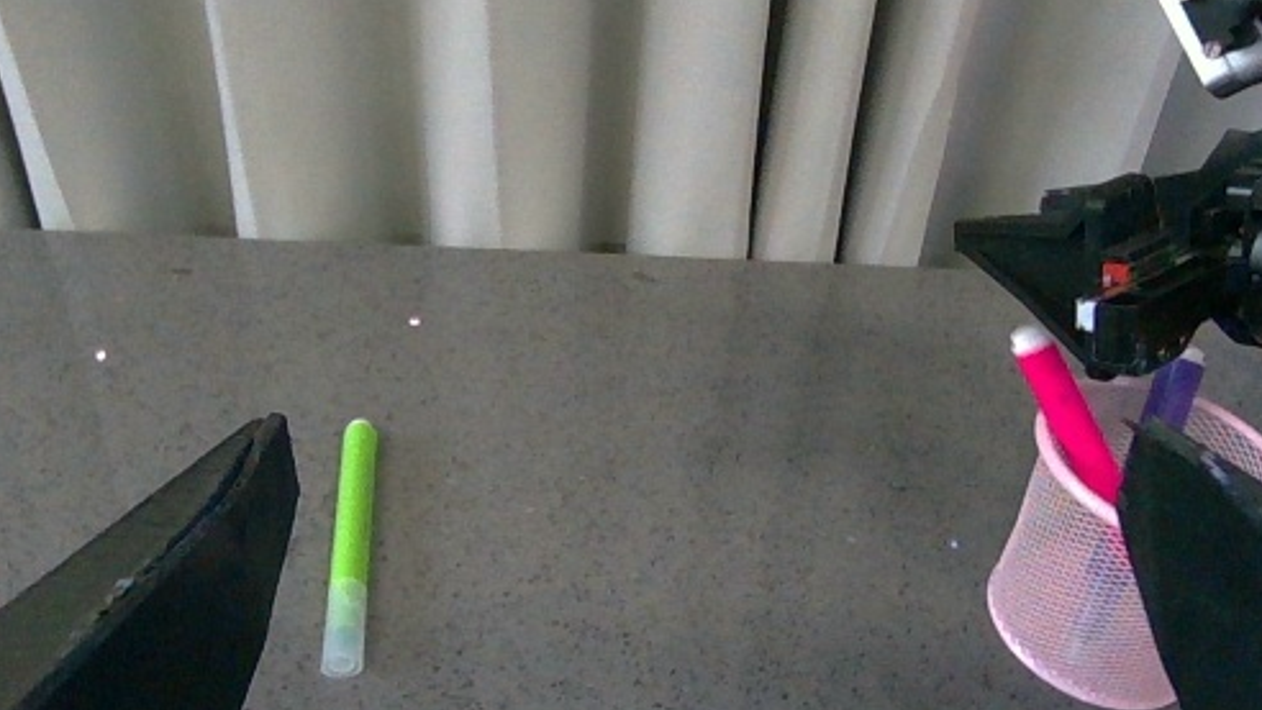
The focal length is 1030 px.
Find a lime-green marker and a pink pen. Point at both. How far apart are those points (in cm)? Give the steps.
Lime-green marker: pixel (352, 536), depth ≈ 43.3 cm
Pink pen: pixel (1063, 408), depth ≈ 35.8 cm
Difference in the image plane ≈ 27.6 cm
Depth difference = 43.3 − 35.8 = 7.5 cm
Straight-line distance = √(difference in the image plane² + depth difference²) = √(27.6² + 7.5²) = 28.6 cm
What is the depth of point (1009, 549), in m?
0.416
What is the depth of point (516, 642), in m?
0.406
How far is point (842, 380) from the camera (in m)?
0.563
